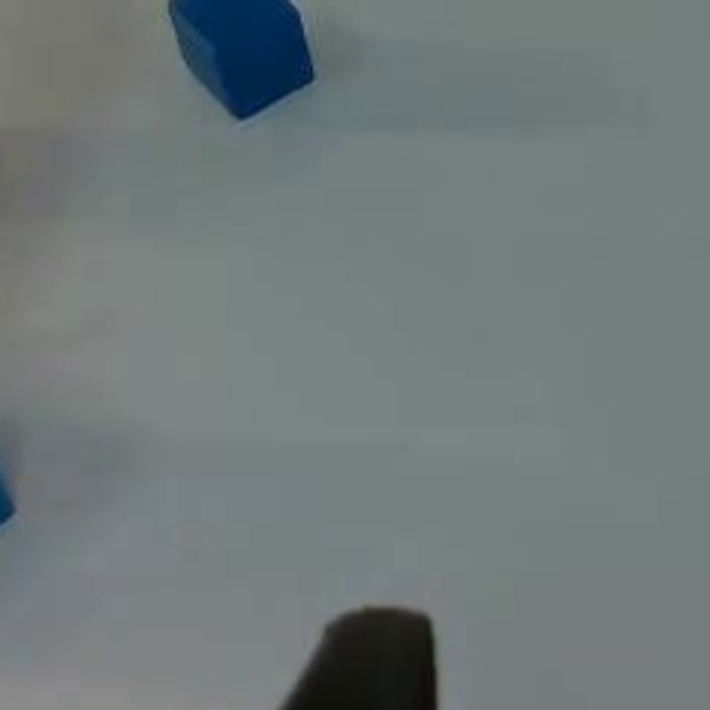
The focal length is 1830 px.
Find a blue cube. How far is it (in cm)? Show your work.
Location: (245, 37)
Edges: (190, 69), (295, 10)
Size in the image = √((295 − 190)² + (69 − 10)²) = 120 px
True size ≈ 3.7 cm
Distance from the camera = focal length × true size ÷ size in the image = 1830 × 3.7 ÷ 120 = 56.4 cm
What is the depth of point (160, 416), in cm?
47.3
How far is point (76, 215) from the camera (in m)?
0.520
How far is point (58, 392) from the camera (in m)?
0.479
